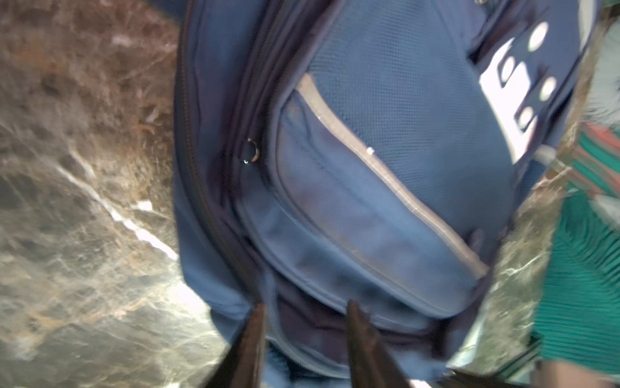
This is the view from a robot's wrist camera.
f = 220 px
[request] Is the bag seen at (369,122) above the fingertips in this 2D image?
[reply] Yes.
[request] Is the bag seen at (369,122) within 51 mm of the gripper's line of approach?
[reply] no
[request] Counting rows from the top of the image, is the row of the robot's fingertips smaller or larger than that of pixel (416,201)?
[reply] Larger.
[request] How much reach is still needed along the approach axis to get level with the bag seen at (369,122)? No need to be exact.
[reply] 3 in.
